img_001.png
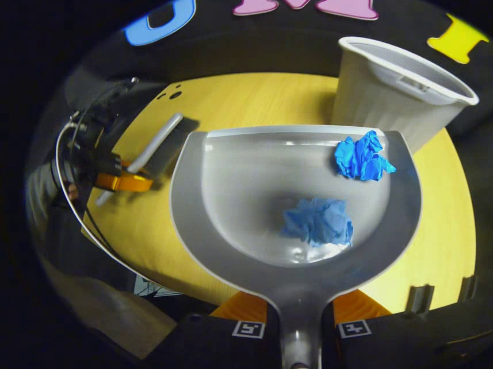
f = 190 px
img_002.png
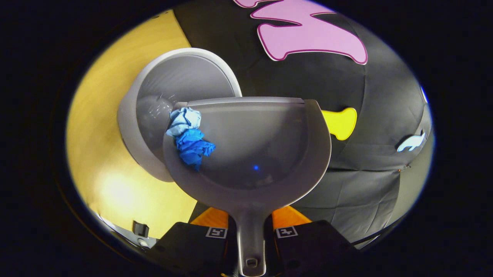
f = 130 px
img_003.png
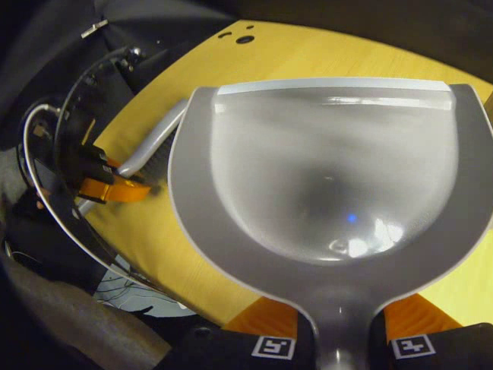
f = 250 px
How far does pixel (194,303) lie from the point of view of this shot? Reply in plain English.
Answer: The depth is 330 mm.
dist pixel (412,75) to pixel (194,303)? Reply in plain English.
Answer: Looks like 689 mm.
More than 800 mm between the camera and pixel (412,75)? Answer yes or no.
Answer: no
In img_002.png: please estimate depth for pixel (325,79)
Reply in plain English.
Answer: Its depth is about 281 mm.
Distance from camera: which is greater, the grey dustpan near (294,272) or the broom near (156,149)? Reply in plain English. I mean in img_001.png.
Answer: The broom lies farther out.
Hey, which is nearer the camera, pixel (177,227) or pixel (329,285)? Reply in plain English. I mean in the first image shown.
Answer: The closer one is pixel (329,285).
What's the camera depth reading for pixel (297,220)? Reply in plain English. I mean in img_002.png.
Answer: It's roughly 76 mm from the lens.
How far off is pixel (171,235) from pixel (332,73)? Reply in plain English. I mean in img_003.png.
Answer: Best guess: 498 mm.
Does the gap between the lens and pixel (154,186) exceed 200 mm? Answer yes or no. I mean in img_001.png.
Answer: yes
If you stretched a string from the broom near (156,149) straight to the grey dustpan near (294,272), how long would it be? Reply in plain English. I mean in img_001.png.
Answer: About 265 mm, straight-line.
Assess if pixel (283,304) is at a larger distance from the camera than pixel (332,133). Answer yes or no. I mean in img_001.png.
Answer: no
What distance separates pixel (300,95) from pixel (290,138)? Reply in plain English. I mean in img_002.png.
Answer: Looks like 300 mm.
